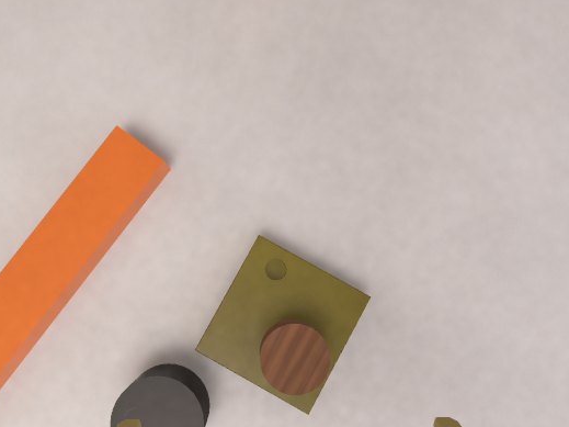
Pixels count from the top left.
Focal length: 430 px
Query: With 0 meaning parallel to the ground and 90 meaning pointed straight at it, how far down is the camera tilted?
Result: 82°
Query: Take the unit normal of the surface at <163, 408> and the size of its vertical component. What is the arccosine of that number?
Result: 0°
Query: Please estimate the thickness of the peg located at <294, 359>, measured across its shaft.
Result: 3 cm
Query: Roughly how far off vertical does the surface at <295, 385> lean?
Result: 90°
